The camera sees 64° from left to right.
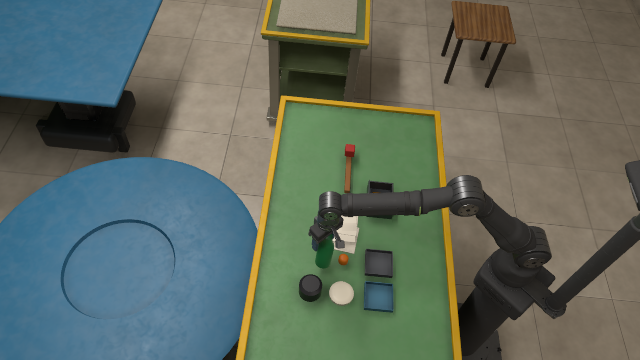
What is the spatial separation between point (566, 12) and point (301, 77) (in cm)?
253.1

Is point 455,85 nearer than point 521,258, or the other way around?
point 521,258

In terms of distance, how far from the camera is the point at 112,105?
2349 mm

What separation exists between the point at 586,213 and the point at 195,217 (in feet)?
7.822

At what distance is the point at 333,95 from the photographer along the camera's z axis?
10.783 feet

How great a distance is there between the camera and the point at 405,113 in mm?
2319

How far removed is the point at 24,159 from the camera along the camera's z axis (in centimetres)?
308.2

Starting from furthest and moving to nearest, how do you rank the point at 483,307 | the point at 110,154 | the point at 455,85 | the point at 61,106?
the point at 455,85, the point at 110,154, the point at 61,106, the point at 483,307

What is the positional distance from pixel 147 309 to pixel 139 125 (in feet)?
5.965

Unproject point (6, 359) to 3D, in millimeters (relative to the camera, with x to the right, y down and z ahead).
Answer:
(-1011, 579, 1644)

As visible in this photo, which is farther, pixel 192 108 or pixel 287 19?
pixel 192 108

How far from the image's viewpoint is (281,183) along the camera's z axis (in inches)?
80.79

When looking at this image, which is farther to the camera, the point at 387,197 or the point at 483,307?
the point at 483,307

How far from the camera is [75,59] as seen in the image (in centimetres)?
250.1

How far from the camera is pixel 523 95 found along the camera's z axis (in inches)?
145.32

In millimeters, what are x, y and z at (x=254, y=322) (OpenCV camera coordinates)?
(-219, 477, 1708)

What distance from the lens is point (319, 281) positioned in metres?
1.746

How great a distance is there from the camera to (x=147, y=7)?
2.776 metres

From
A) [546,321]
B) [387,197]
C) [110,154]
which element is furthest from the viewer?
[110,154]

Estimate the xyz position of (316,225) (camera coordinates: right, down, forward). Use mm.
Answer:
(-11, 145, 1627)

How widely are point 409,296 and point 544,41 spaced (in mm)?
3115

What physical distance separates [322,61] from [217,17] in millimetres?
1373

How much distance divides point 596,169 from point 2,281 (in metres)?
3.318
